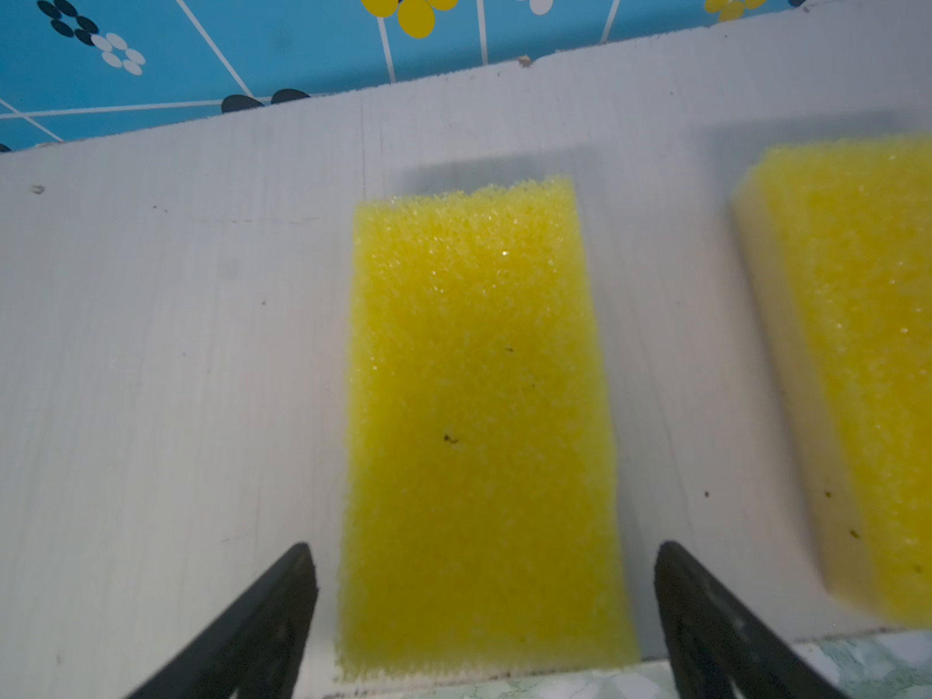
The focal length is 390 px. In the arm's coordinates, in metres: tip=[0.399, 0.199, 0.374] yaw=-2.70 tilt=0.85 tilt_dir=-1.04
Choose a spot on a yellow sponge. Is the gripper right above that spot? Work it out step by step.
Yellow sponge: at (482, 578)
Spot straight below the gripper: (479, 561)
Gap right in the picture ≈ 0.001 m
Gap up in the picture ≈ -0.003 m
Picture right, in the arm's axes = (cos(yaw), sin(yaw)) = (cos(-2.70), sin(-2.70)) = (-0.904, -0.427)
Picture up, in the arm's axes = (-sin(yaw), cos(yaw)) = (0.427, -0.904)
Move = gap right × picture right + gap up × picture up = 0.001 × (-0.904, -0.427) + (-0.003) × (0.427, -0.904) = (-0.002, 0.002) m
Goal = tip + move = (0.399, 0.199) + (-0.002, 0.002) = (0.397, 0.201) m
Distance to move = √((-0.002)² + 0.002²) = 0.003 m
Lined up (within 0.02 m)? 0.003 < 0.02, so yes
